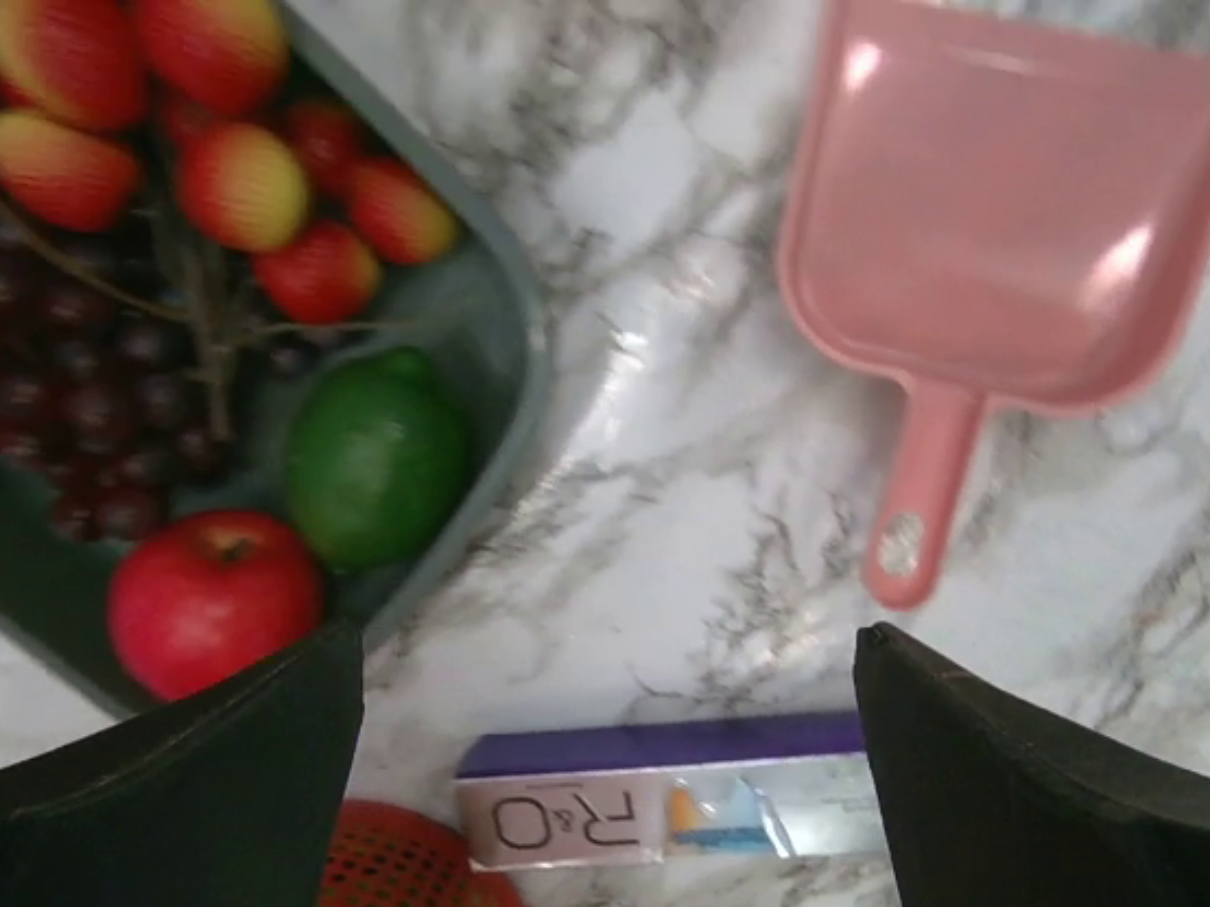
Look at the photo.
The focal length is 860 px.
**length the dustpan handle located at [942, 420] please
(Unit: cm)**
Roughly 8.0 cm

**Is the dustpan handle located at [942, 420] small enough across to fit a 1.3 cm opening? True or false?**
False

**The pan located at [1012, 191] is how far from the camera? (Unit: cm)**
Roughly 30.1 cm

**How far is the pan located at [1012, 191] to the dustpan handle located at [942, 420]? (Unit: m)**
Roughly 0.085 m

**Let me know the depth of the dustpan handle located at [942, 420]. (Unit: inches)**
Roughly 11.9 in

